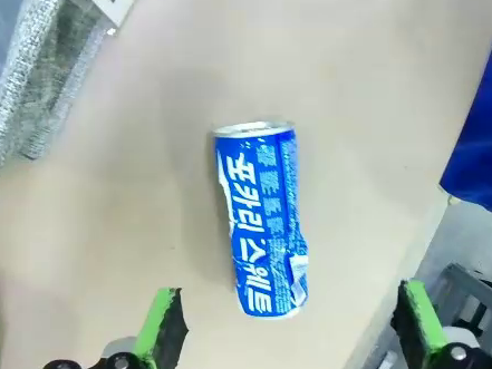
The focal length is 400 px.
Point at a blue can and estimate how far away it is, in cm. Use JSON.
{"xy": [256, 151], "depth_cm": 22.5}
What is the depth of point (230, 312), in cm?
30.0
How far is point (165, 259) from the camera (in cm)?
26.9
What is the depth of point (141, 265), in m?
0.262
